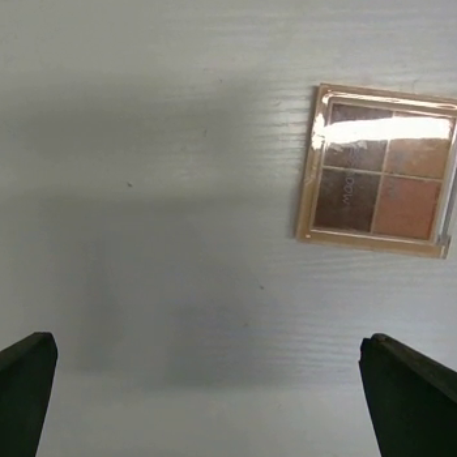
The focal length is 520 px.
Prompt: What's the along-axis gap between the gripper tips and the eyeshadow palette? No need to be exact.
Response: 9 cm

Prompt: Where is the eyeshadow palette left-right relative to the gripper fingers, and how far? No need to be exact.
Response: right 8 cm

